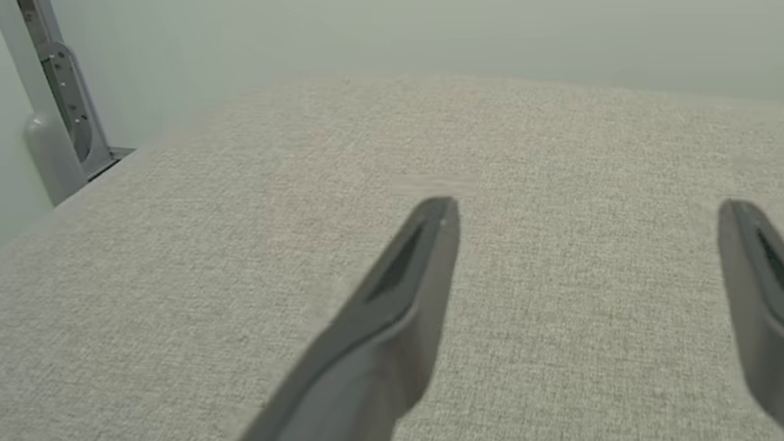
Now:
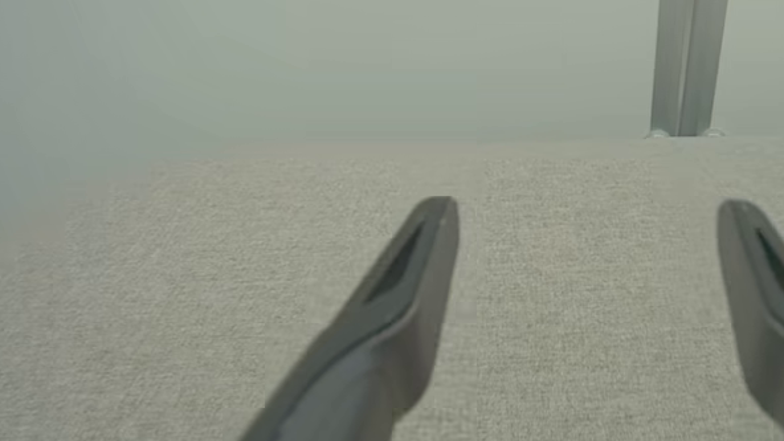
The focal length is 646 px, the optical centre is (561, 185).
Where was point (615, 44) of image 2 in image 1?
[765, 9]
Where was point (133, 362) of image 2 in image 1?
[338, 227]
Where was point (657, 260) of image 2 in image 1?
out of view
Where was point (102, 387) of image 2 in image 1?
[314, 243]
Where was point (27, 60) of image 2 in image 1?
out of view
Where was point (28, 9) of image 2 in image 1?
out of view
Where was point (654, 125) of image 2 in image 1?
out of view
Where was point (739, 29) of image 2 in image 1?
out of view
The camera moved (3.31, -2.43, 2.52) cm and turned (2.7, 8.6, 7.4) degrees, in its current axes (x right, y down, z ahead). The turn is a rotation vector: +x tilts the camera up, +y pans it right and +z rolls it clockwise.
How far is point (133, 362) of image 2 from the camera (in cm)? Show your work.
In image 1: (338, 227)
Lens distortion: too large to triangulate
Estimated depth ≈ 27.7 cm
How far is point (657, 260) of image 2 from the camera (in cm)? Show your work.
In image 1: out of view, so can't triangulate
Estimated depth ≈ 33.3 cm
